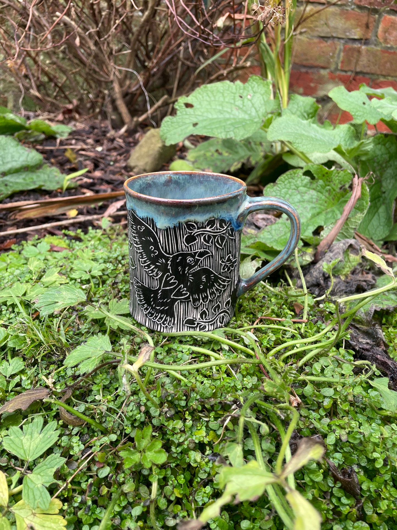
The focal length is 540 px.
Quick one: depth of the large green leaf near (308, 204)?
52.3 cm.
depth from camera for the mug rim near (185, 200)
35.6 cm.
Estimate depth: the blue glazed mug near (192, 247).
37.0 cm.
Now find how far the blue glazed mug near (192, 247) is from the large green leaf near (308, 204).
19.5 cm.
